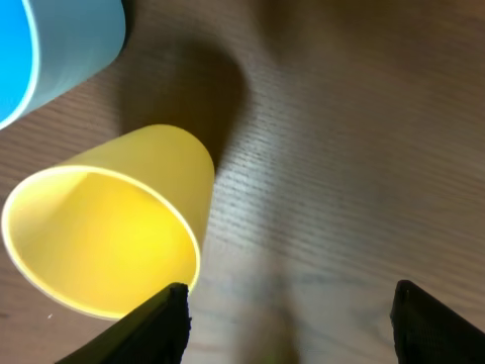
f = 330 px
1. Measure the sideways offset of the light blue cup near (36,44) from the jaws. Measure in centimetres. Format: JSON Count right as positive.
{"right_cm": -7.2}
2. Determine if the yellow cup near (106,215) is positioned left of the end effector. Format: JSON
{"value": true}
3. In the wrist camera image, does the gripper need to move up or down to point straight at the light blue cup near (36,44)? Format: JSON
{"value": "up"}
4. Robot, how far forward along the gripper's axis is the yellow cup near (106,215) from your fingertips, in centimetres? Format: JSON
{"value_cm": 7.8}
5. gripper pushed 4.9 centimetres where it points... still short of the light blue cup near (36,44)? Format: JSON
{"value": false}
